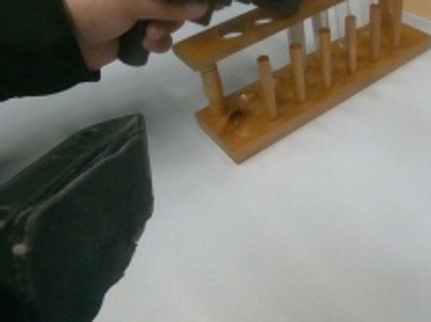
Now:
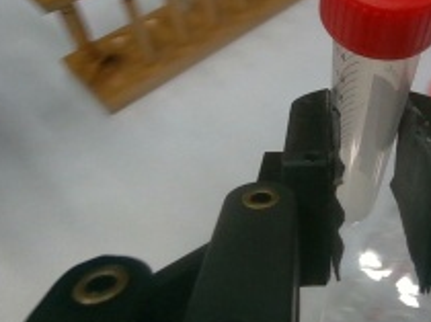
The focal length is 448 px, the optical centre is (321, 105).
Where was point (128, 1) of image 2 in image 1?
[264, 60]
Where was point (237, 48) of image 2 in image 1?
[349, 106]
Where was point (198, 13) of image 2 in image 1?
[313, 74]
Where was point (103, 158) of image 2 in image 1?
[232, 204]
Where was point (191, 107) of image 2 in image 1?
[310, 160]
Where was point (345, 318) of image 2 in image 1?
out of view
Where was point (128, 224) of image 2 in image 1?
[257, 267]
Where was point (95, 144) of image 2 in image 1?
[224, 191]
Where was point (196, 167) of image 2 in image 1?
[318, 215]
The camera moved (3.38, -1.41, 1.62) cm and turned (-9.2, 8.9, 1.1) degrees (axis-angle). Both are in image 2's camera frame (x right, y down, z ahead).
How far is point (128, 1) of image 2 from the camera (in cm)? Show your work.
Same point in image 1: (264, 60)
Lens distortion: small
Without the rotation = (264, 60) rotated by (9.2, -8.9, -1.1) degrees = (187, -16)
Parallax in x = 187 − 128 = 59 px
Pixels from centre = 187 − 321 = -134 px
Depth = (focal length × move right − pixels from centre × move ahead) / parallax = (448 × 3.38 − (-134) × 1.62) / 59 = (1514.24 − (-217.08)) / 59 = 1731.32 / 59 = 29.3 cm
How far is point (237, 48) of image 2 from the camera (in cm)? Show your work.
Same point in image 1: (349, 106)
Lens distortion: small
Without the rotation = (349, 106) rotated by (9.2, -8.9, -1.1) degrees = (278, 33)
Parallax in x = 278 − 237 = 41 px
Pixels from centre = 278 − 321 = -43 px
Depth = (focal length × move right − pixels from centre × move ahead) / parallax = (448 × 3.38 − (-43) × 1.62) / 41 = (1514.24 − (-69.66)) / 41 = 1583.9 / 41 = 38.6 cm
